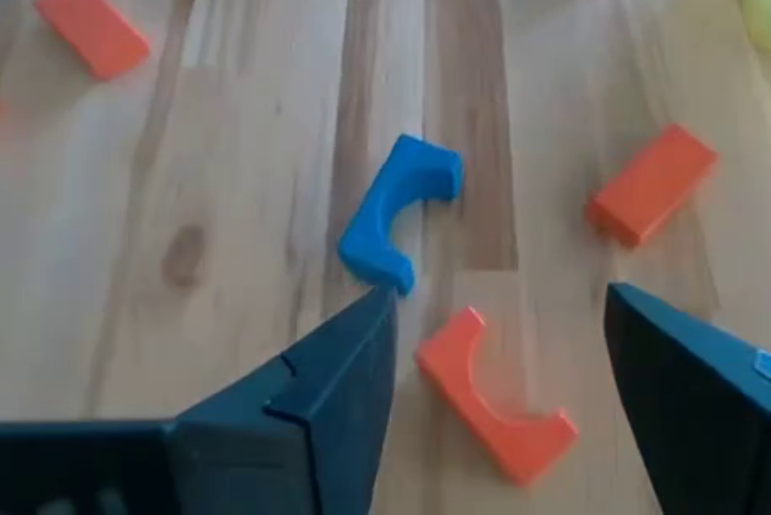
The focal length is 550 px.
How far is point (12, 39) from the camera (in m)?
0.301
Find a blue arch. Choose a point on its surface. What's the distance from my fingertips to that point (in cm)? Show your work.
Where the fingertips would meet: at (507, 307), depth ≈ 10.9 cm
Blue arch: at (377, 215), depth ≈ 22.9 cm
Forward = object depth - fingertip depth = 22.9 - 10.9 = 12.0 cm
Right of the fingertips ≈ -4.3 cm
Down from the fingertips ≈ -1.8 cm
Distance = √(forward² + right² + down²) = √(12.0² + (-4.3)² + (-1.8)²) = 12.9 cm
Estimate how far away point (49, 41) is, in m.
0.301
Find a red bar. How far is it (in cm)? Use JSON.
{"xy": [652, 183], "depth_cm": 25.3}
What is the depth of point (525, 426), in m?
0.195
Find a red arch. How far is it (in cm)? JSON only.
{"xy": [469, 402], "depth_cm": 19.8}
